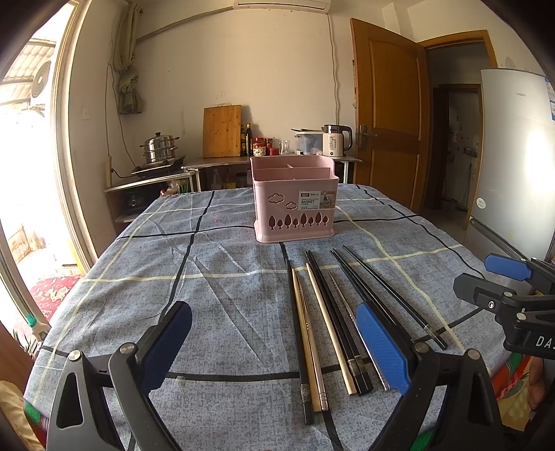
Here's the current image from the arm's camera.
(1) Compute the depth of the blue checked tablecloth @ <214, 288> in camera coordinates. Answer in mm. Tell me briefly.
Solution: The depth of the blue checked tablecloth @ <214, 288> is 269 mm.
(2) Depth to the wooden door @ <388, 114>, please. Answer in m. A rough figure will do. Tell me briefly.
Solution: Relative to the camera, the wooden door @ <388, 114> sits at a depth of 1.26 m.
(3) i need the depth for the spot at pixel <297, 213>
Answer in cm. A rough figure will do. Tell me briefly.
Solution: From the viewpoint of this photo, the spot at pixel <297, 213> is 37 cm away.
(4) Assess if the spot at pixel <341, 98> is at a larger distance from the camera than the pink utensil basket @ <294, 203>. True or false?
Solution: true
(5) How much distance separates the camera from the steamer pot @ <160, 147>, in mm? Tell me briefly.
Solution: The steamer pot @ <160, 147> appears at a camera distance of 1245 mm.
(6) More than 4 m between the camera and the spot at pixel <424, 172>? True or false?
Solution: false
